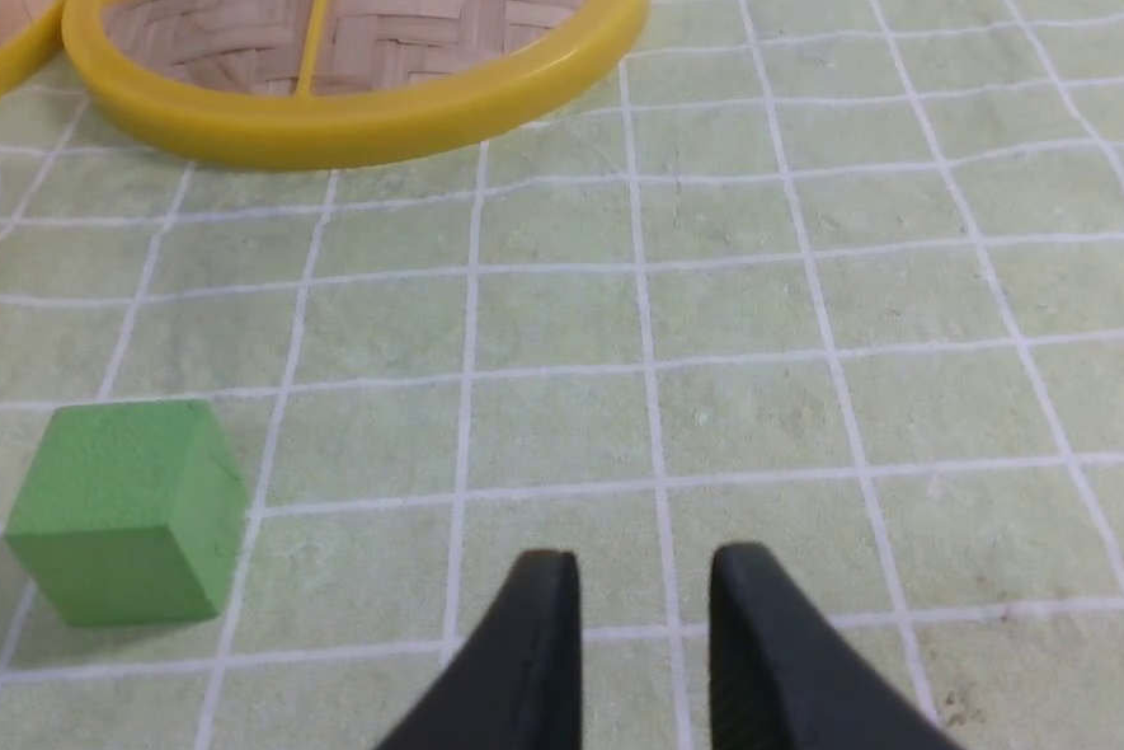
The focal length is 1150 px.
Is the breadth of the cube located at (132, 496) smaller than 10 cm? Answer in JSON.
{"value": true}
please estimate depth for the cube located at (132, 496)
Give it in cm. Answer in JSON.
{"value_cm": 23.6}
